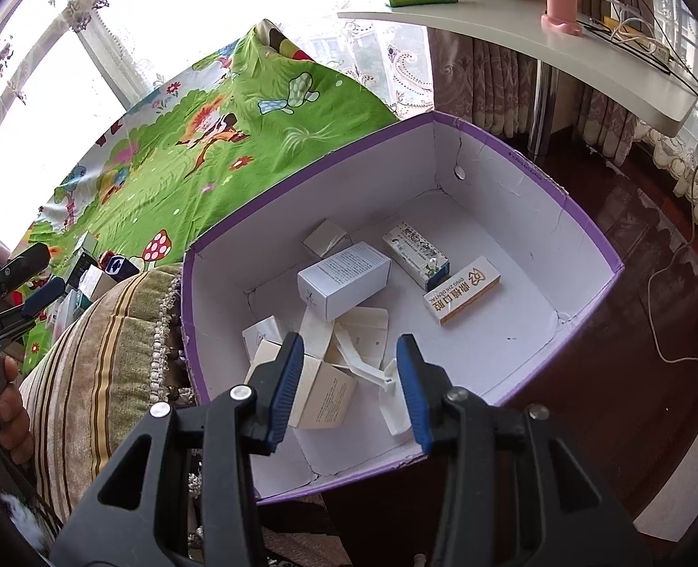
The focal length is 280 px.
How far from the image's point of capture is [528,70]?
0.64 meters

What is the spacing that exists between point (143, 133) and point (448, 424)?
0.81 m

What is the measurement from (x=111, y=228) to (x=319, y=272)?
452 mm

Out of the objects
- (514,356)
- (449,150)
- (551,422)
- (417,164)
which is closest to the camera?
(551,422)

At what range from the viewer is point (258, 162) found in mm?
299

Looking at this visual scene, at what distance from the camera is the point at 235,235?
0.27 metres

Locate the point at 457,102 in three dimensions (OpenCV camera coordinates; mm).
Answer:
(384, -627, 789)

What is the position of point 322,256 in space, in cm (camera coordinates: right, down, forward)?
(-2.7, -2.7, 28.4)

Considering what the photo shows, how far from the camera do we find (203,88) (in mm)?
482

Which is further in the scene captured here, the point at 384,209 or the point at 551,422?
the point at 384,209

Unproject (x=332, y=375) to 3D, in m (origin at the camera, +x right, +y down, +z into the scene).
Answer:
(-0.012, 0.066, 0.197)

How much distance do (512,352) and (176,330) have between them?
300 millimetres

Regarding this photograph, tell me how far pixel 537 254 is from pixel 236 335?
0.31 m

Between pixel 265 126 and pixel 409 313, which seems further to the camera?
pixel 265 126

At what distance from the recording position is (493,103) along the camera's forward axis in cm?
78.0

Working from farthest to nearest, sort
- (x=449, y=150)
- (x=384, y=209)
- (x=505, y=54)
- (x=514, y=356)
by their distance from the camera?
(x=505, y=54), (x=384, y=209), (x=449, y=150), (x=514, y=356)

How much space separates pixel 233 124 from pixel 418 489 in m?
0.91

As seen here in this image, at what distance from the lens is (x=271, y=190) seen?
25.1 centimetres

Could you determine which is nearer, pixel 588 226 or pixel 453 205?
pixel 588 226

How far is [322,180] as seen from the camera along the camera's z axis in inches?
10.50

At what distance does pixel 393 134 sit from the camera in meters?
0.26

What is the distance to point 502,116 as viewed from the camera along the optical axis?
2.686 feet

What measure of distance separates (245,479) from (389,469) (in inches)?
3.87
